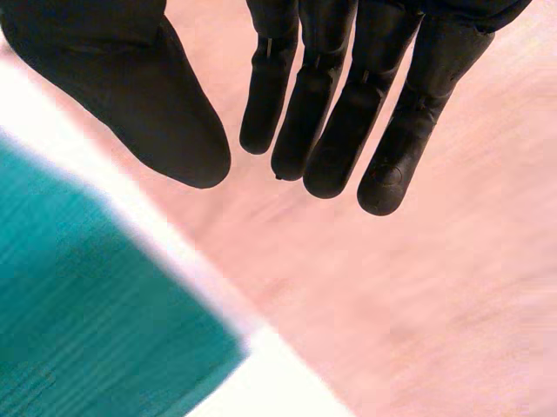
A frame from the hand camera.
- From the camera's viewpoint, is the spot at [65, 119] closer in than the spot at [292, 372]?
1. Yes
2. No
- 2
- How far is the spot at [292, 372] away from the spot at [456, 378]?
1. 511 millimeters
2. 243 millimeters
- 2
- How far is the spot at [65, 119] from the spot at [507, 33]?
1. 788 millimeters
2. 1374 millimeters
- 1
